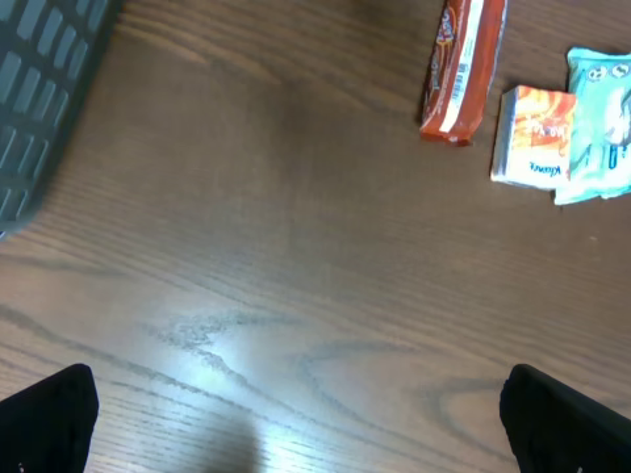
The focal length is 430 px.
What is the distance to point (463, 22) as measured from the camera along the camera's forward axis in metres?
0.330

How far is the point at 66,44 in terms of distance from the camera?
0.872 feet

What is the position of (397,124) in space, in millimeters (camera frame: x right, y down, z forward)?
(67, -93, 355)

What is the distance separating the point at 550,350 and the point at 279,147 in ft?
0.946

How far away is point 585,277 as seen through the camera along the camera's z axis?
0.377 metres

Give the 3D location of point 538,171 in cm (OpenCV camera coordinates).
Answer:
(17.2, -5.0, 33.6)

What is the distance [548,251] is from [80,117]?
40.0 centimetres

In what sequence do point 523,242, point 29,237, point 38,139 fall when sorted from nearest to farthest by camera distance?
point 38,139, point 29,237, point 523,242

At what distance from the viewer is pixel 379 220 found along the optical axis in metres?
0.354

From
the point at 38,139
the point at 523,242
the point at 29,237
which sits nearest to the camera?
the point at 38,139

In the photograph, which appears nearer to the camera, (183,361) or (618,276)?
(183,361)

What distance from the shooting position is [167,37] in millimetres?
331

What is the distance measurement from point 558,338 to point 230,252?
0.289 metres

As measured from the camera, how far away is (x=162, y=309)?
0.332 meters

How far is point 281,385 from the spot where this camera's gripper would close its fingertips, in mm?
265

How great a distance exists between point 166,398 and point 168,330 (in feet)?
0.179

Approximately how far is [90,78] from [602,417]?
0.367 metres

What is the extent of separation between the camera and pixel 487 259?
36.6cm

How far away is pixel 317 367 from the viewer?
1.142ft

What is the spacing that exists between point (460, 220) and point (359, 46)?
16.6 centimetres

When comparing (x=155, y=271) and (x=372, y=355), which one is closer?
(x=155, y=271)

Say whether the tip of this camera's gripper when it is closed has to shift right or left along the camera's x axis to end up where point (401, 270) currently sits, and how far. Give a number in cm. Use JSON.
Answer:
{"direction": "right", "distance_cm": 7.6}

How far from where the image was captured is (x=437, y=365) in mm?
361

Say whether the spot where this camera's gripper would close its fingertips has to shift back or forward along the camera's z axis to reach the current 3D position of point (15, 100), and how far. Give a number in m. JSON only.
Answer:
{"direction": "forward", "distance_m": 0.136}

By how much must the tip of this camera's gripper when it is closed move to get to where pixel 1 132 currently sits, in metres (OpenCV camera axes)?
(-0.172, -0.093, 0.136)

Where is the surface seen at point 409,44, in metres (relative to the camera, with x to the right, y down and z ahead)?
(0.077, -0.160, 0.356)

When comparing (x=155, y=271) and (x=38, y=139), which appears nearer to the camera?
(x=38, y=139)
